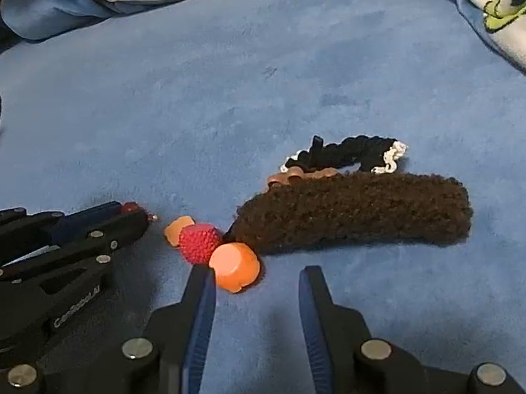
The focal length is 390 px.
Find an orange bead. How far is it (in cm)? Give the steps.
Pixel: (235, 267)
Edge pixels: (226, 244), (244, 287)
Apparent size = sqrt((244 - 226)^2 + (287 - 244)^2) = 47 px
Physical size ≈ 2.4 cm
Distance from the camera = focal length * physical size / apparent size = 390 * 2.4 / 47 = 19.9 cm
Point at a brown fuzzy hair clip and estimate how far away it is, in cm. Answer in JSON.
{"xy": [354, 208], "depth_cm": 17.3}
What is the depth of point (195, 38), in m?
0.41
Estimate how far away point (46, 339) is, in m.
0.12
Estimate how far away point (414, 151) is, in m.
0.23
